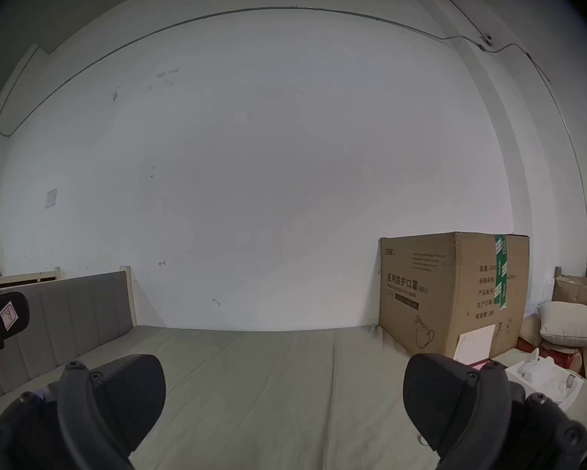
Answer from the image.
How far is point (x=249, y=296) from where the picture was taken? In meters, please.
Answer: approx. 1.11 m
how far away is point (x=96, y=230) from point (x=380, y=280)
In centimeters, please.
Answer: approx. 192 cm
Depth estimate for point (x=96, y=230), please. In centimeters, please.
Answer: approx. 109 cm
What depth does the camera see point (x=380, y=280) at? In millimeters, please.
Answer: approx. 1141 mm
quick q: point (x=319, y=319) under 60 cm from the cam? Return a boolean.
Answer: false
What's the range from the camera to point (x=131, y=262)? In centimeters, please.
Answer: approx. 109 cm
